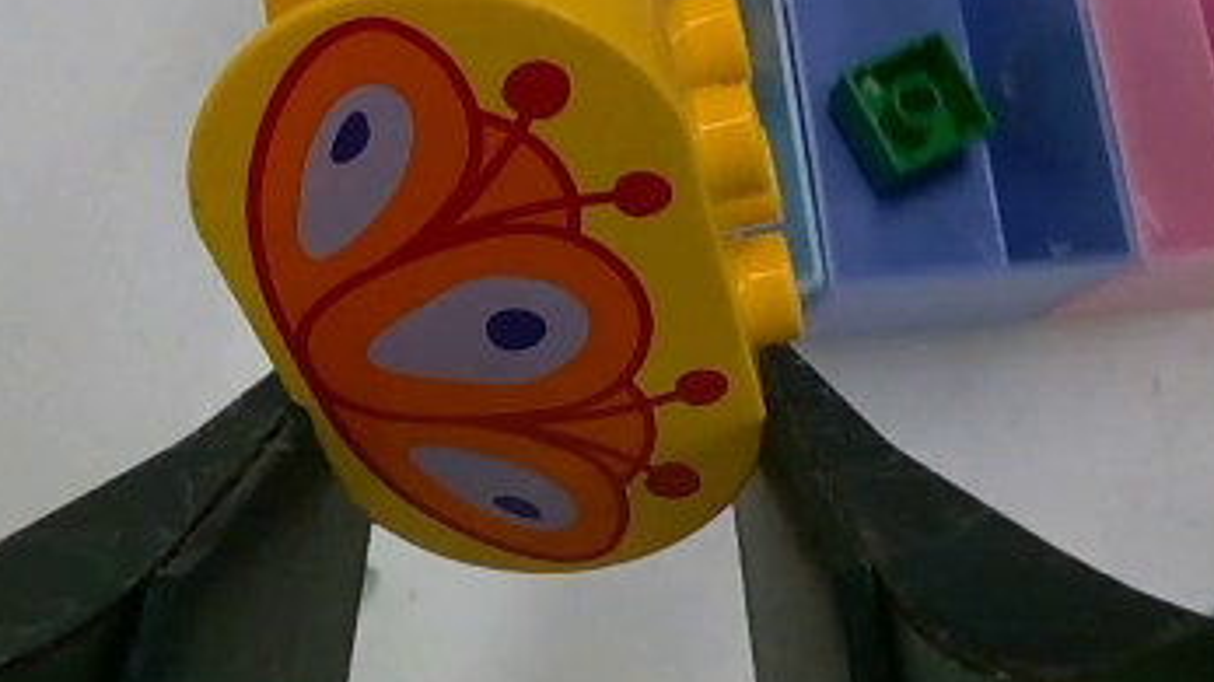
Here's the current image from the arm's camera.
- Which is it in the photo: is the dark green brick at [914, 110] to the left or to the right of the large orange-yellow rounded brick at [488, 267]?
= right
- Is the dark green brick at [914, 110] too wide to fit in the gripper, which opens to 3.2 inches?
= no
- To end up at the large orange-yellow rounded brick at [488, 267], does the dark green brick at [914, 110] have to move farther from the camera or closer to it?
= closer
